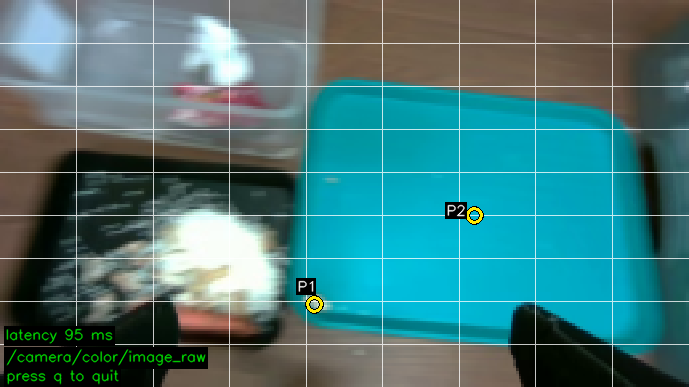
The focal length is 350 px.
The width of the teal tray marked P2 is 42 centimetres.
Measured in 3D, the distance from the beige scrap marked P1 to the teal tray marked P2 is 21 centimetres.
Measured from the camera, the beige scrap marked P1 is 38 centimetres away.
